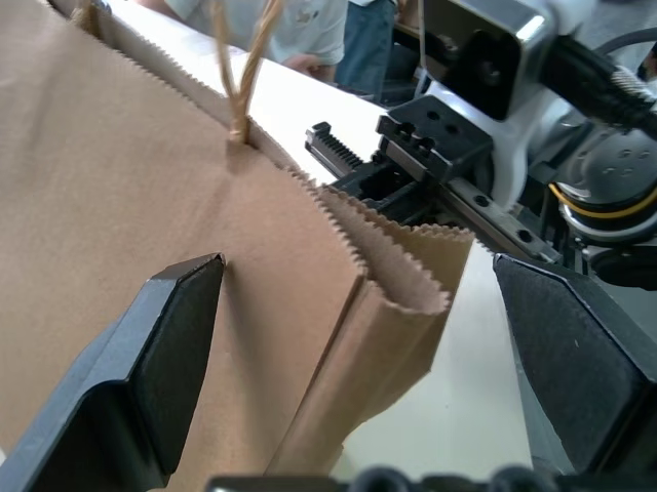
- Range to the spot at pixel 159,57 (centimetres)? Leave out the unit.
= 11.7
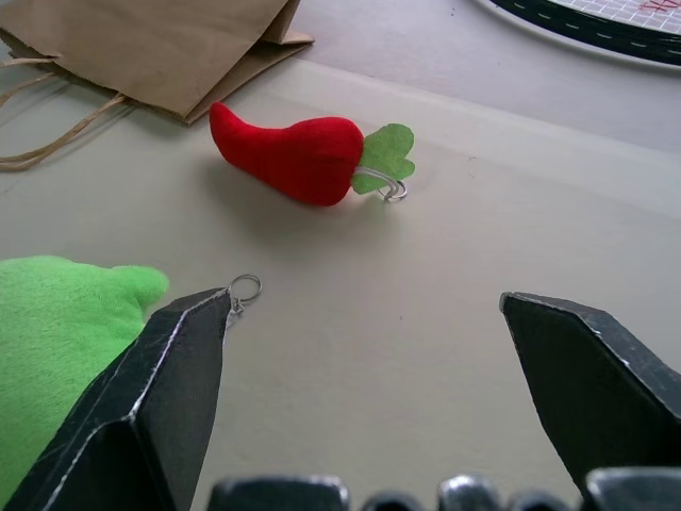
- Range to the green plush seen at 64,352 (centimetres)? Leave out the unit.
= 14.6
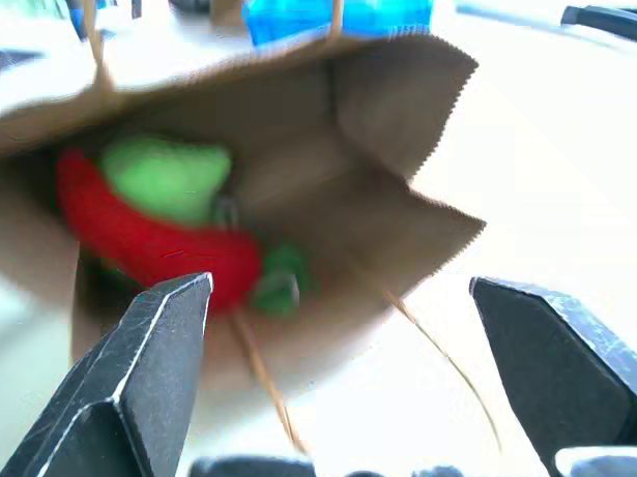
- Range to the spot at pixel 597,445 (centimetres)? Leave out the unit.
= 6.3
